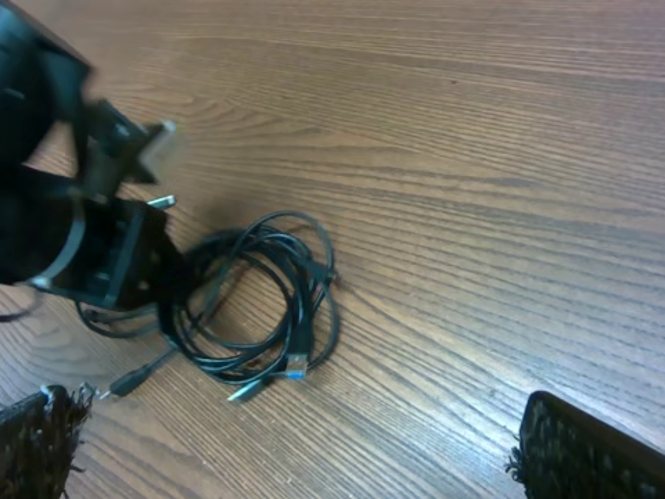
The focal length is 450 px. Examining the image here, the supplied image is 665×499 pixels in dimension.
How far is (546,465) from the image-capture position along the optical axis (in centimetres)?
8.8

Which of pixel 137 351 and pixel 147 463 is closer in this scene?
pixel 147 463

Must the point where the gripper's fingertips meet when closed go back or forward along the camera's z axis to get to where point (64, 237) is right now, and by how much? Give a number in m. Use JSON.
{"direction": "forward", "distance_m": 0.145}

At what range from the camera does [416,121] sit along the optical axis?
0.374 m

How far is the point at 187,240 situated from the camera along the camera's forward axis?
1.354ft

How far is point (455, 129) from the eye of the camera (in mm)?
357

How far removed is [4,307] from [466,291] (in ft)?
1.599

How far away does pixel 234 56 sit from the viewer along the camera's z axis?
1.663ft

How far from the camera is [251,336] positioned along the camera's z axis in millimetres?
346

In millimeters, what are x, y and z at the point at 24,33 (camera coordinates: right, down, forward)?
(-128, -90, 177)

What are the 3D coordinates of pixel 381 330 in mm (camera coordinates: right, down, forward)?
(33, 55, 311)

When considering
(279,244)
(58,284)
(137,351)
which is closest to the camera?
(58,284)

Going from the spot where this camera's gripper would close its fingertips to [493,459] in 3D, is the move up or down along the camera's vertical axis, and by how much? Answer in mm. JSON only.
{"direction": "down", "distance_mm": 83}

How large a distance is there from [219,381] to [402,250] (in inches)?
6.67

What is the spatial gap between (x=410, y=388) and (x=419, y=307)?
5.4 centimetres

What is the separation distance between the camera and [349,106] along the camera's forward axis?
40.8 cm

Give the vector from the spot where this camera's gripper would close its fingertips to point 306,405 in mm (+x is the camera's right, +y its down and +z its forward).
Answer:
(-12, 72, 212)

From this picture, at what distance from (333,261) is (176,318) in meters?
0.137

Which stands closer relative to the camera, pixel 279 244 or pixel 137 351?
pixel 279 244

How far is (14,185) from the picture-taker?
0.713ft

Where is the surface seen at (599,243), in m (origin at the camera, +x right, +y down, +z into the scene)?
(0.163, -0.004, 0.284)

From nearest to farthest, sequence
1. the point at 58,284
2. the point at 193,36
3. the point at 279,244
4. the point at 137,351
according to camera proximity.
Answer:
the point at 58,284 < the point at 279,244 < the point at 137,351 < the point at 193,36

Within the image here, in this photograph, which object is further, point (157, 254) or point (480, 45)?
point (480, 45)

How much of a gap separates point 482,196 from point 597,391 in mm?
141

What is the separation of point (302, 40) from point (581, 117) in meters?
0.285

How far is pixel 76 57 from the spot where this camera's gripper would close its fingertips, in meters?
0.191

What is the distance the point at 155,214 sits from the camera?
0.896 feet
